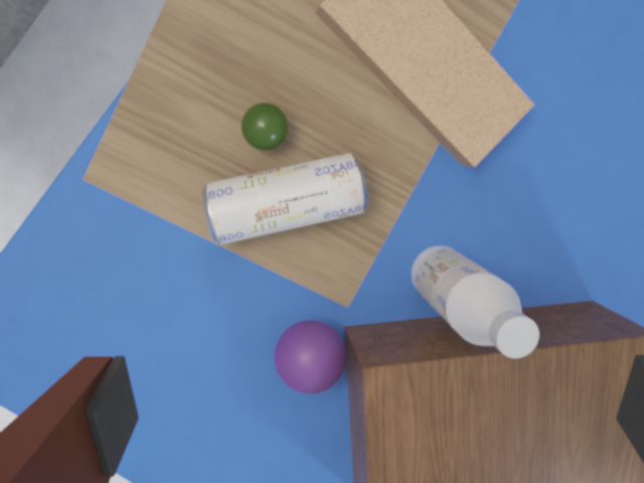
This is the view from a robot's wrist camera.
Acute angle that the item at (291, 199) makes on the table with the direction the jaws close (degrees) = 11
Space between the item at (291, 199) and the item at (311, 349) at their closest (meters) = 0.09
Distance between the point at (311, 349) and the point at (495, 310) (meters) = 0.16
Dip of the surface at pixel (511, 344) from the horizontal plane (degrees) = 0
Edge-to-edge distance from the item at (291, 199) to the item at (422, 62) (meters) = 0.06
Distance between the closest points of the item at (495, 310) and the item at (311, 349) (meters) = 0.08
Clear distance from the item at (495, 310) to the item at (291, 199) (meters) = 0.08
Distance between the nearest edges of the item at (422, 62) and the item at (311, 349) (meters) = 0.19
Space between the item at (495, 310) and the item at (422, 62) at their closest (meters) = 0.08
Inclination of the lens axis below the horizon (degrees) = 76
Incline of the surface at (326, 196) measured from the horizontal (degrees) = 4
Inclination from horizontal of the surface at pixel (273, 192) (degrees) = 23
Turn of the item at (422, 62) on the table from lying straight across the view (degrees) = 44
